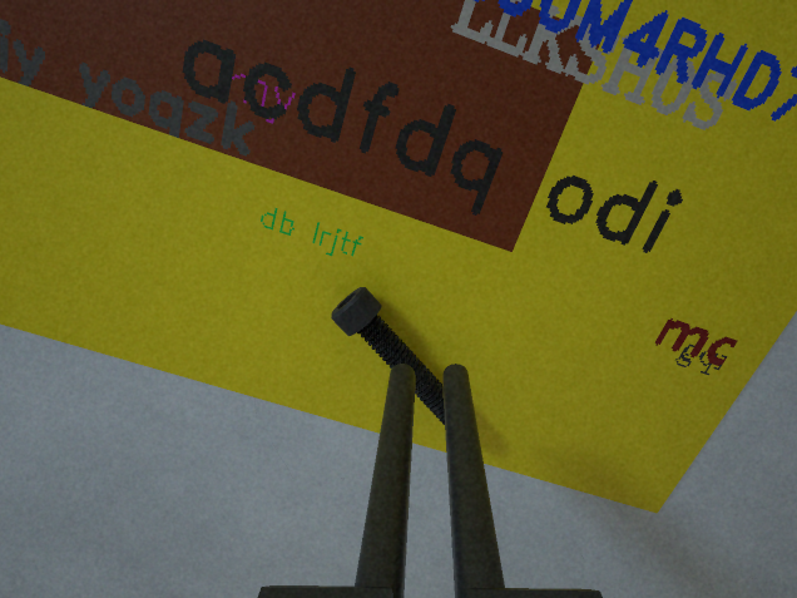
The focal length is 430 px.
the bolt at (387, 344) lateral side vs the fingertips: Left
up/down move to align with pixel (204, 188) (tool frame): Up: 0.047 metres
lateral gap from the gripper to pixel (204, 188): Left: 0.073 metres
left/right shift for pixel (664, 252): Right: 0.079 metres
